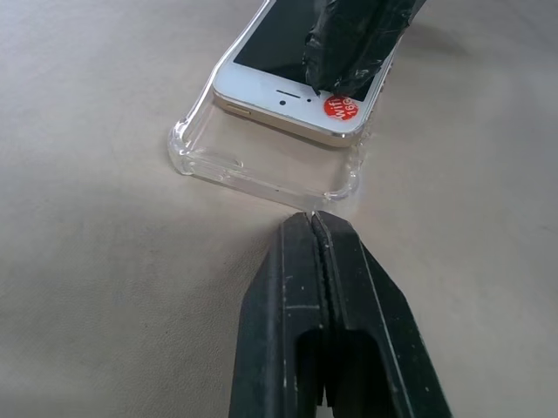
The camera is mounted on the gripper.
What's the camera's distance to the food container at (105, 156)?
Not in frame
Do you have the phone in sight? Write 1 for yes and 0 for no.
1
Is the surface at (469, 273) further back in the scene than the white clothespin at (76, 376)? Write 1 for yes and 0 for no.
Not visible
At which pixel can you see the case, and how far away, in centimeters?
(261, 165), 10.9 cm
